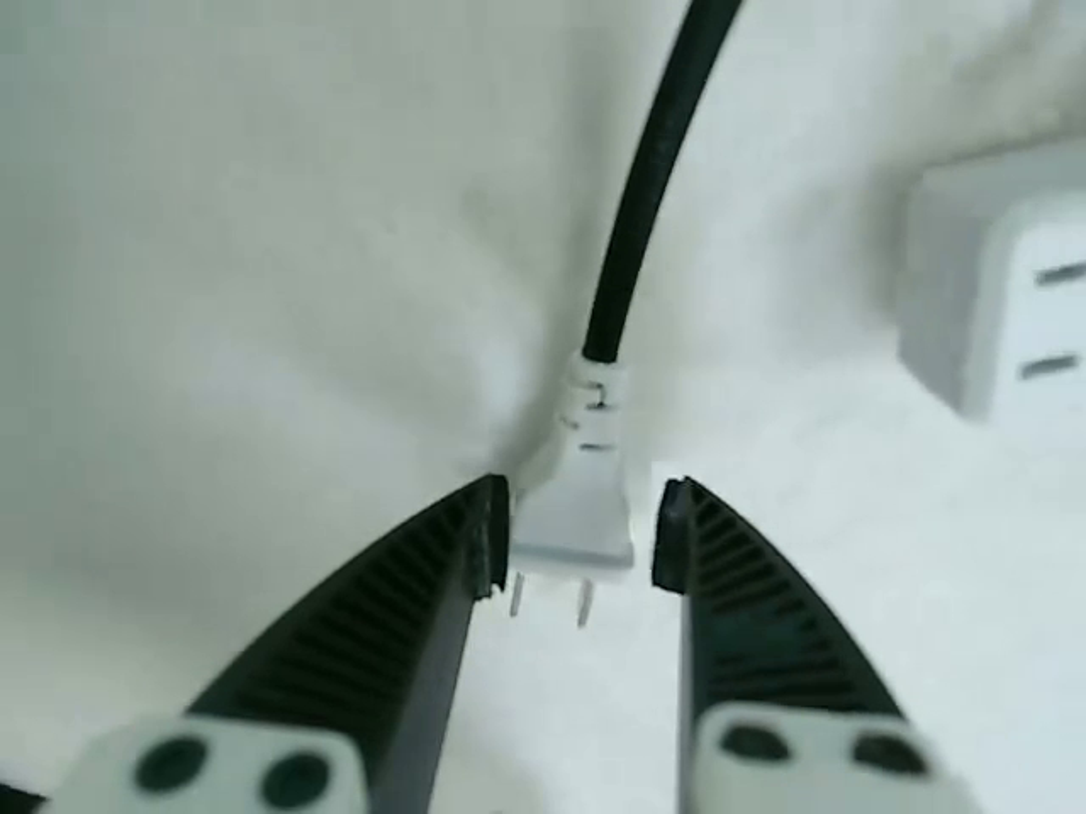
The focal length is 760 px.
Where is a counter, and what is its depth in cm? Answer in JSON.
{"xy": [223, 253], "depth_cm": 11.3}
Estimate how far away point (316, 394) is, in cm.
12.6
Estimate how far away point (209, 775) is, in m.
0.069
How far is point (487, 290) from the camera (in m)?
0.116
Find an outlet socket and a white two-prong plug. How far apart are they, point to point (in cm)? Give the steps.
Outlet socket: at (1002, 280), depth ≈ 9.0 cm
White two-prong plug: at (574, 490), depth ≈ 12.3 cm
Offset in the image plane ≈ 5.7 cm
Depth offset = 12.3 − 9.0 = 3.3 cm
Distance = √(offset in the image plane² + depth offset²) = √(5.7² + 3.3²) = 6.6 cm
